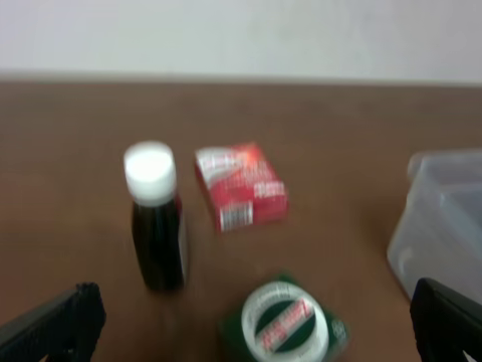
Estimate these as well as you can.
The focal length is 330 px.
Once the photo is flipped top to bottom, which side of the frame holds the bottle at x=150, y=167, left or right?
left

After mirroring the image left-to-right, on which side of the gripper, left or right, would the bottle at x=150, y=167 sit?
right

